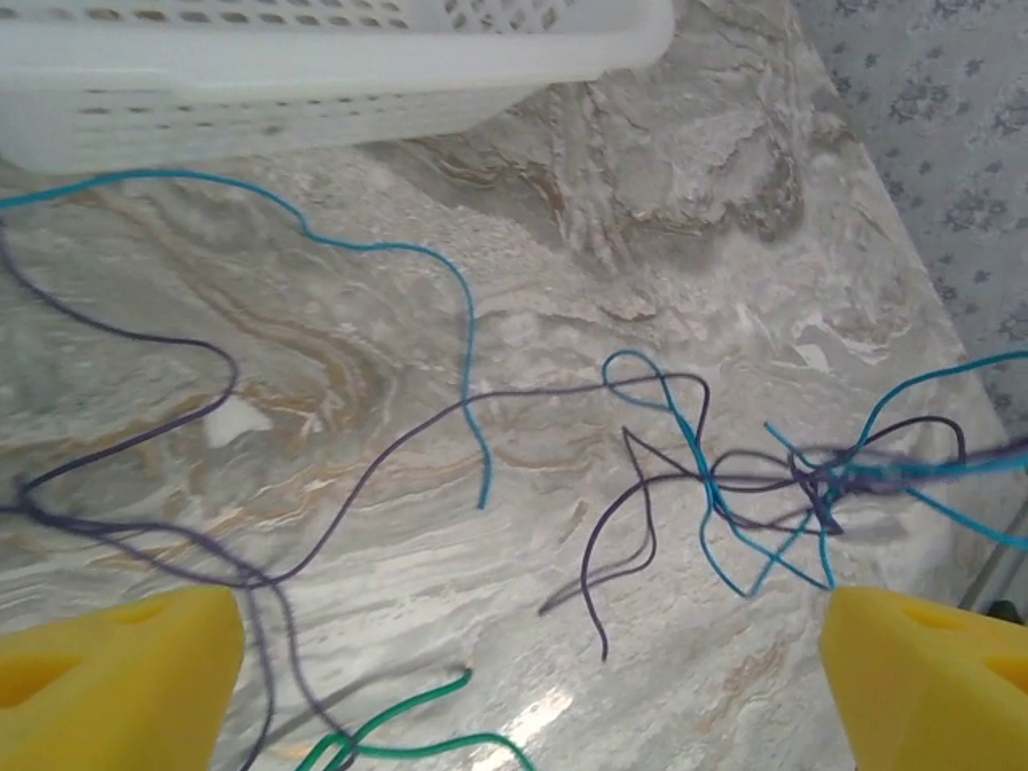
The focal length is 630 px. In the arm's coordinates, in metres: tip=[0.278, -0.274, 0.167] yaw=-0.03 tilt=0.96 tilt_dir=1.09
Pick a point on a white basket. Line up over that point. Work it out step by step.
White basket: pixel (113, 84)
Spot straight below the gripper: (298, 632)
Offset right in the image ≈ -0.075 m
Offset up in the image ≈ 0.103 m
Image right, in the arm's axes = (cos(yaw), sin(yaw)) = (cos(-0.03), sin(-0.03)) = (1.000, -0.030)
Image up, in the arm's axes = (-sin(yaw), cos(yaw)) = (0.030, 1.000)
Move = offset right * image right + offset up * image up = -0.075 * (1.000, -0.030) + 0.103 * (0.030, 1.000) = (-0.072, 0.105) m
Goal = tip + move = (0.278, -0.274) + (-0.072, 0.105) = (0.206, -0.169) m
Distance to move = sqrt((-0.072)^2 + 0.105^2) = 0.127 m
Lined up before the move (within 0.02 m)? 0.127 >= 0.02, so no
